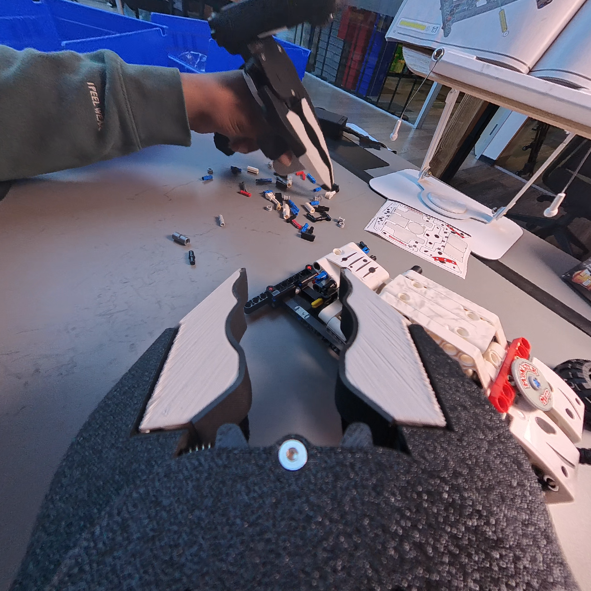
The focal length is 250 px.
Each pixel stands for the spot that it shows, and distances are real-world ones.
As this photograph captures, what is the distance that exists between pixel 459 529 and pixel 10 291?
28.4 cm

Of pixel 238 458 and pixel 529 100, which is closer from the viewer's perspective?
pixel 238 458

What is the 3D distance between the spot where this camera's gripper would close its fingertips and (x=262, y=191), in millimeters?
235

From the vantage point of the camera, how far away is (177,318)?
7.77 inches

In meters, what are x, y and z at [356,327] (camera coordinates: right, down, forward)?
(0.023, 0.012, 0.095)

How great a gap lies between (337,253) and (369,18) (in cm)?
536.8

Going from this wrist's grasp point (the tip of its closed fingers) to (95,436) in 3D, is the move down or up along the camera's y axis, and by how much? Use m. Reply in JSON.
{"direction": "down", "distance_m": 0.048}

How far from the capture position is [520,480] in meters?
0.052

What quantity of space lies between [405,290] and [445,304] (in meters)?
0.022

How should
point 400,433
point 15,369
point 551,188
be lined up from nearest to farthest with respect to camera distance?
1. point 400,433
2. point 15,369
3. point 551,188

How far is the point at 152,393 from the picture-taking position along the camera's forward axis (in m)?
0.068

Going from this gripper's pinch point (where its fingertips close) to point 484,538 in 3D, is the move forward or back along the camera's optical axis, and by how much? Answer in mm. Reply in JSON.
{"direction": "back", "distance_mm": 111}

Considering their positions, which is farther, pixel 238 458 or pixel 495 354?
pixel 495 354

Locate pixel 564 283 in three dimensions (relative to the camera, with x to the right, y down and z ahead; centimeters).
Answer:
(35.7, -1.6, 33.0)

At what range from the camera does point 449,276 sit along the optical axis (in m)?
0.296

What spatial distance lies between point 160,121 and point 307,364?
29.9 centimetres

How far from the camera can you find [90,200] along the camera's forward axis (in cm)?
26.8

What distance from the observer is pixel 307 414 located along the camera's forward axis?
16.8 cm

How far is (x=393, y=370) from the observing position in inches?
2.95

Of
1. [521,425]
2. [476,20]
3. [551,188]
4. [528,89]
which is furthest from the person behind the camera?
[551,188]

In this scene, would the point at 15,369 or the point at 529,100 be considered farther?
the point at 529,100

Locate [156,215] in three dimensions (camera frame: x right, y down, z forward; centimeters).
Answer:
(-15.2, -8.8, 27.1)

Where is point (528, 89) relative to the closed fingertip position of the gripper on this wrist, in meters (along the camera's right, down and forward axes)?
(0.238, -0.197, 0.101)

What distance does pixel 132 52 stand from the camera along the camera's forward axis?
37.0cm

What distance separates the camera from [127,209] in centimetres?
27.0

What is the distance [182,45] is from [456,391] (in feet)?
2.804

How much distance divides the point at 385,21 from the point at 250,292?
5.173 meters
